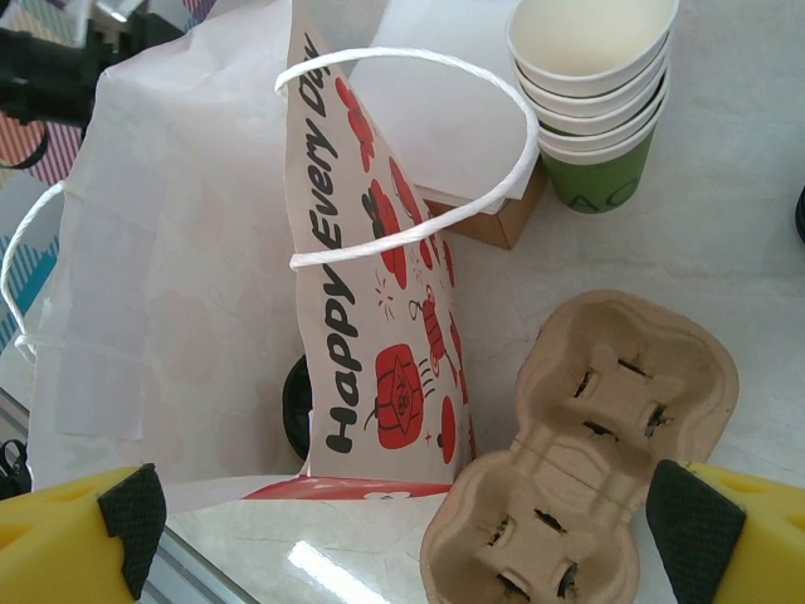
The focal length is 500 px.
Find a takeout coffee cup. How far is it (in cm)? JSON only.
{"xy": [576, 47], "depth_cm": 28.5}
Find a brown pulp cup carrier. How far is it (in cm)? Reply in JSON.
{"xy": [627, 386], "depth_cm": 30.8}
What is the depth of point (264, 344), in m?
0.344
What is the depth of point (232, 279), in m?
0.328
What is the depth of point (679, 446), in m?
0.255
